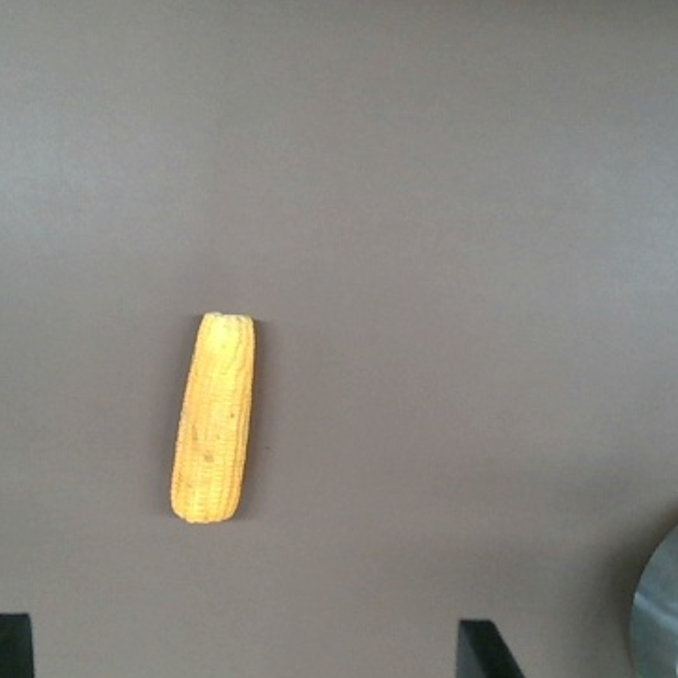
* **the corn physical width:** 5 centimetres
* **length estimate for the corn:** 15 centimetres
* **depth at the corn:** 51 centimetres
